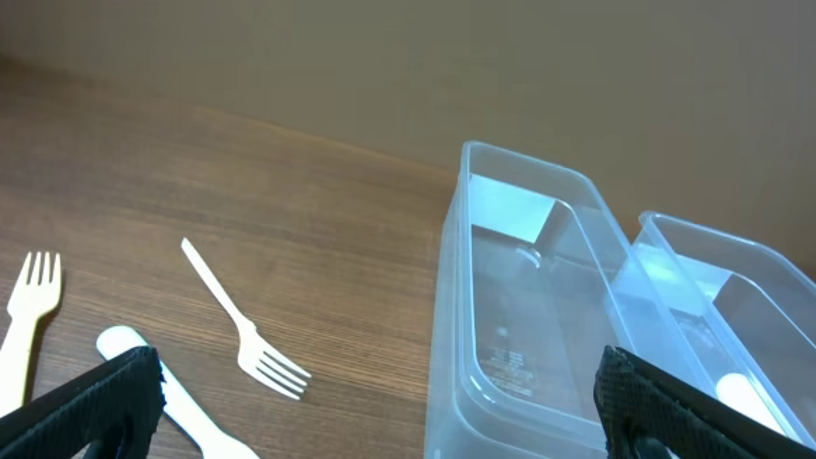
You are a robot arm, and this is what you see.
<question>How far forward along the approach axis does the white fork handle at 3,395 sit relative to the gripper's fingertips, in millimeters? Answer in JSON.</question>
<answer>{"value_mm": 94}</answer>
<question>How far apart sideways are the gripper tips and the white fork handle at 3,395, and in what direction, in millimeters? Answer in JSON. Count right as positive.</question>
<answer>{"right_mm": -194}</answer>
